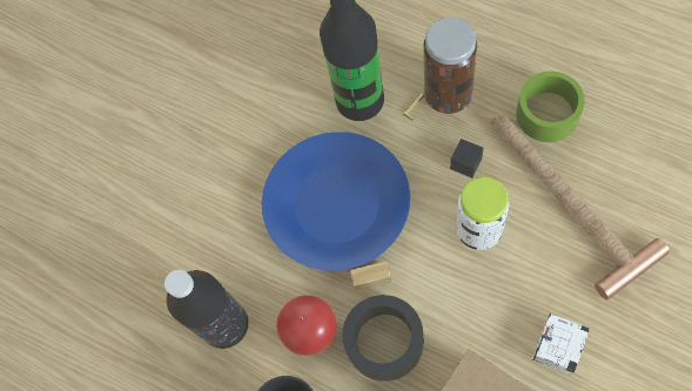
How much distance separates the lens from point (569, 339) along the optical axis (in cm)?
100.3

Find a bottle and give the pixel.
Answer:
(206, 308)

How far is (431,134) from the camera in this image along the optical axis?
1.174 meters

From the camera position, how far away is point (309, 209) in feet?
3.753

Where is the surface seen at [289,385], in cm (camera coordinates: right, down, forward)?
(-7.1, 24.0, 97.9)

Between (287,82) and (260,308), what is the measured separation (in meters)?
0.365

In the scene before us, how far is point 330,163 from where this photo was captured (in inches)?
45.95

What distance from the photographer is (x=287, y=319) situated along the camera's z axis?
3.333ft

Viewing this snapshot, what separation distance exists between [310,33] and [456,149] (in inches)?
12.83

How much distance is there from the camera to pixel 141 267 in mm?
1141

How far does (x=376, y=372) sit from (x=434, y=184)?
29.8 centimetres

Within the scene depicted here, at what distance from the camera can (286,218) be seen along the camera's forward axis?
113.6 centimetres

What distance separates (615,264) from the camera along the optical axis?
1068 millimetres

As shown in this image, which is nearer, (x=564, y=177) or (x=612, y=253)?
(x=612, y=253)

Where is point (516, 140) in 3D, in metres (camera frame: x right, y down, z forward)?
(0.249, -0.081, 1.129)

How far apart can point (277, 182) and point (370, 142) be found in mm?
150
